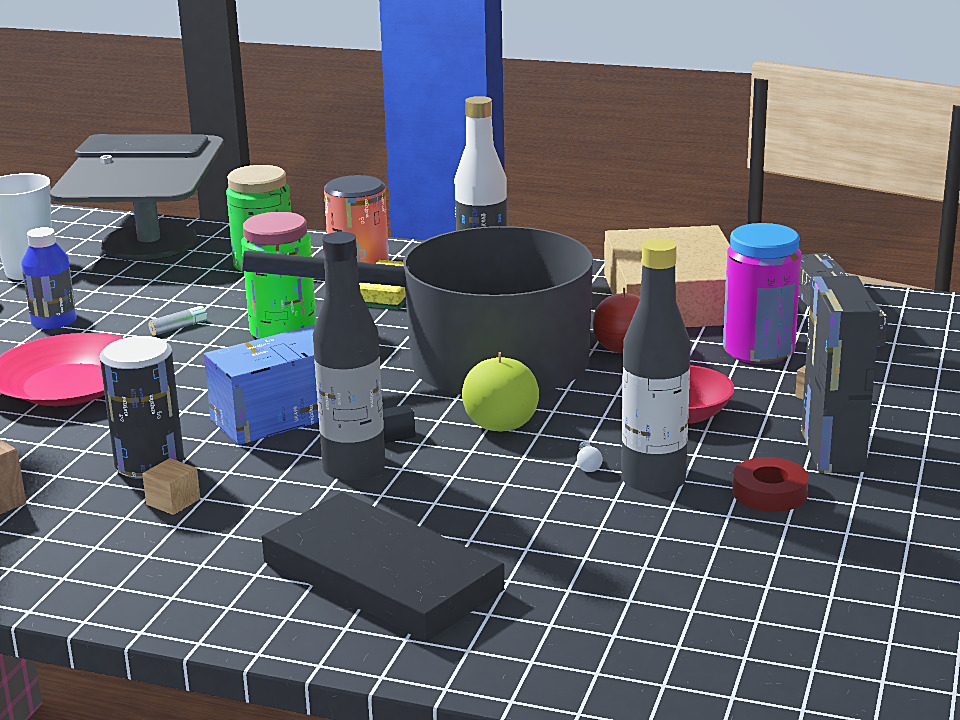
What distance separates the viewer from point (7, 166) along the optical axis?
5.33m

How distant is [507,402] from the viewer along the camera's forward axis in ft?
5.10

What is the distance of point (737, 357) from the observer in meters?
1.72

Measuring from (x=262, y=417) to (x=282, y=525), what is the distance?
0.22m

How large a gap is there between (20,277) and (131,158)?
0.700 ft

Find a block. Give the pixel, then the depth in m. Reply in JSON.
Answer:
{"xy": [171, 486], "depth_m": 1.448}

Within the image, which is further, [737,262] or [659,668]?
[737,262]

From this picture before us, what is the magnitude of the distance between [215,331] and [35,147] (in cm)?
394.1

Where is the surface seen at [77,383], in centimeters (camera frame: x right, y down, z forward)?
(-42.6, 2.5, 170.7)

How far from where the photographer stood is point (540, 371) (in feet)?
5.44

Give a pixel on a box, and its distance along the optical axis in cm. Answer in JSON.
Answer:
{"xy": [384, 565], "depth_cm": 132.4}

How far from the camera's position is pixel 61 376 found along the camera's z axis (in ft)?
5.66

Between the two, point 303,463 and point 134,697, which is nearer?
point 303,463

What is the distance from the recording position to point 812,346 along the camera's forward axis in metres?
1.51

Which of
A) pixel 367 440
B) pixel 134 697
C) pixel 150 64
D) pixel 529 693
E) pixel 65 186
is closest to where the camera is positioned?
pixel 529 693

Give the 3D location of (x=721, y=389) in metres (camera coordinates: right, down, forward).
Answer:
(0.243, 0.030, 1.622)

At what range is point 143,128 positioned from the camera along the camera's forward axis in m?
5.69

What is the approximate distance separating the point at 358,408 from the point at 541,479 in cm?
18.3

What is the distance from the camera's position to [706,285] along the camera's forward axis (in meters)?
1.79
